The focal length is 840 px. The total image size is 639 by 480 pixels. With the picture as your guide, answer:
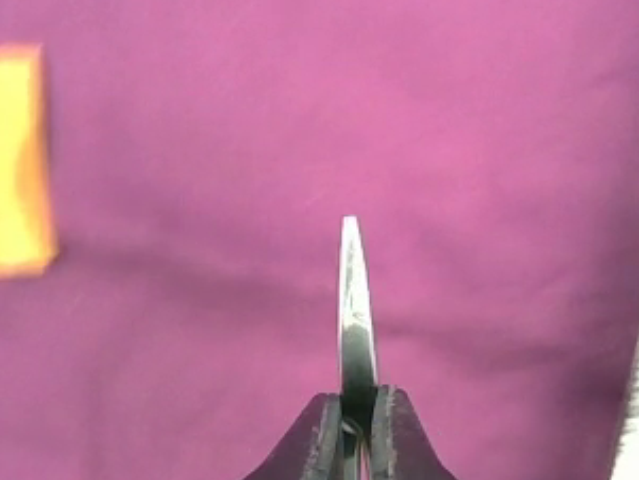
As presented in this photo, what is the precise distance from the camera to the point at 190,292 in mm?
245

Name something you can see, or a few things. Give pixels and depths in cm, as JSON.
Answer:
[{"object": "purple drape", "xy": [344, 3], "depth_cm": 23.7}]

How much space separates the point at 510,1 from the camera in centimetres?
23.2

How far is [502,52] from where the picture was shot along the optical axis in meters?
0.232

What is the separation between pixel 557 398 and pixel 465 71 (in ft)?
0.313

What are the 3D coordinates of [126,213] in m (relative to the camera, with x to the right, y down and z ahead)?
(-0.054, -0.007, 0.246)

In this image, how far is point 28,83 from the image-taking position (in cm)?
24.7

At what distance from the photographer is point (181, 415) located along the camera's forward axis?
0.808 feet

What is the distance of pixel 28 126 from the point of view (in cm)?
24.7

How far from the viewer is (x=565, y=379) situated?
232 millimetres

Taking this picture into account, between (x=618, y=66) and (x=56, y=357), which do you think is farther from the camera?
(x=56, y=357)

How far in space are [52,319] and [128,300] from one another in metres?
0.024

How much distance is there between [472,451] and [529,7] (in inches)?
4.94

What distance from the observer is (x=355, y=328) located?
0.150 meters

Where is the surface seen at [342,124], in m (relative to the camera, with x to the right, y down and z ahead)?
(0.007, -0.032, 0.238)

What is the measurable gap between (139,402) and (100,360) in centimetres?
1.7
